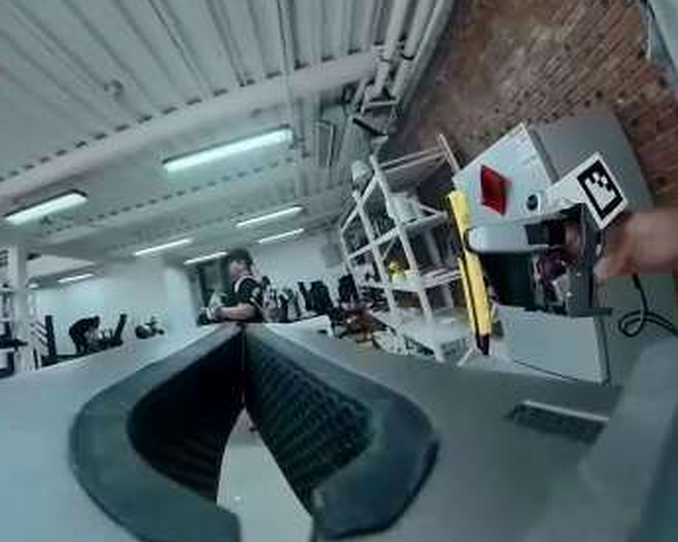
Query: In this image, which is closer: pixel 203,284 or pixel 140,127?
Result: Pixel 140,127.
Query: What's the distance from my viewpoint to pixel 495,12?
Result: Around 1.26 m.
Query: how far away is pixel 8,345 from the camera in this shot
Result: Around 2.59 m.
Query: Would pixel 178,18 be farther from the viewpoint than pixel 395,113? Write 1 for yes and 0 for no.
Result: 0
